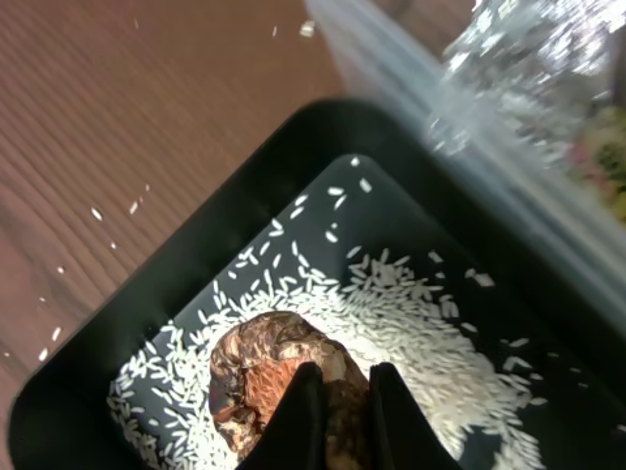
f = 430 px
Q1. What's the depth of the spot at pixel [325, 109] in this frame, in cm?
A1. Looks like 15.7 centimetres.

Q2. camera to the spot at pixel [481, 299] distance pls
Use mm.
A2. 171 millimetres from the camera.

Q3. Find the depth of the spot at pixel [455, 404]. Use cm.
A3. It's 16.9 centimetres away.

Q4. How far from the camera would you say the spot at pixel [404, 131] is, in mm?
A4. Somewhere near 171 millimetres.

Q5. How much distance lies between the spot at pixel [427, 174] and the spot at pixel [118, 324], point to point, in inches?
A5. The distance is about 5.6 inches.

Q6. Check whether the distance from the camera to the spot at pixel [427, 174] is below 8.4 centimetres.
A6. no

